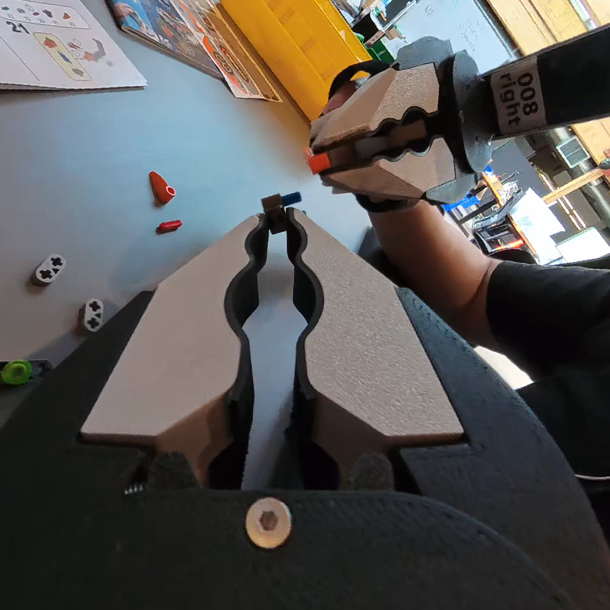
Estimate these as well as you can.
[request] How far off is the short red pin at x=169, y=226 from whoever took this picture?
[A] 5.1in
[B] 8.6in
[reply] B
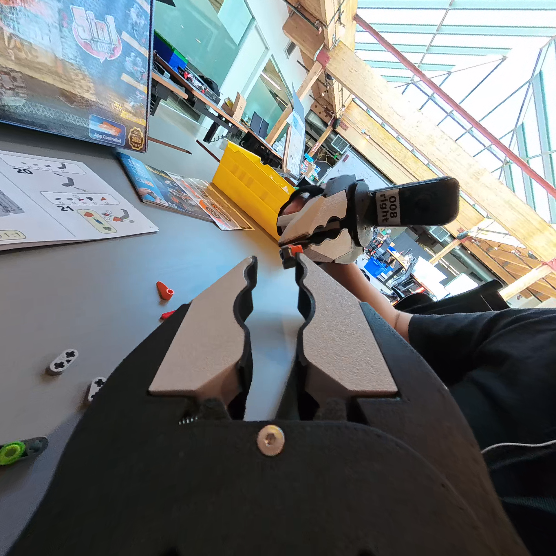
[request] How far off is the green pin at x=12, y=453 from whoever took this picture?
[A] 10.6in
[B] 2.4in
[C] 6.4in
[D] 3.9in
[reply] D
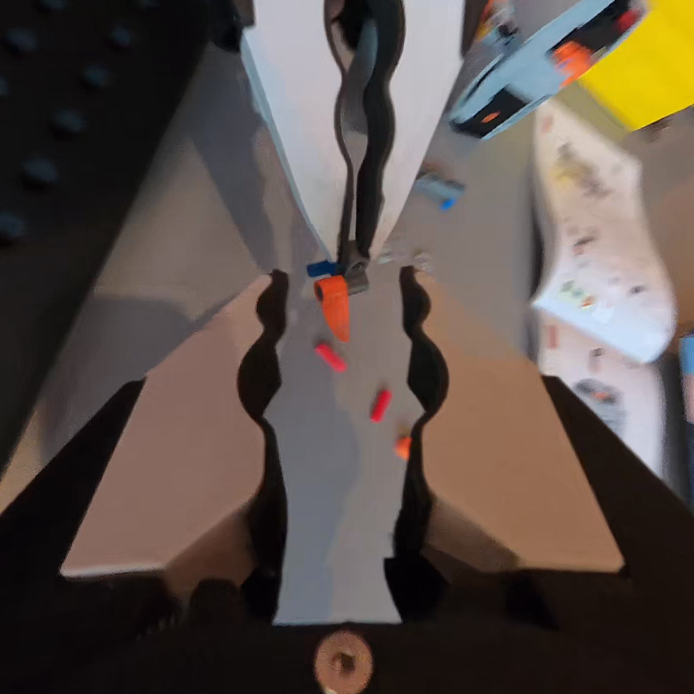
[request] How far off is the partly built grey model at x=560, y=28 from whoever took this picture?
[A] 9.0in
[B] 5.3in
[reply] A
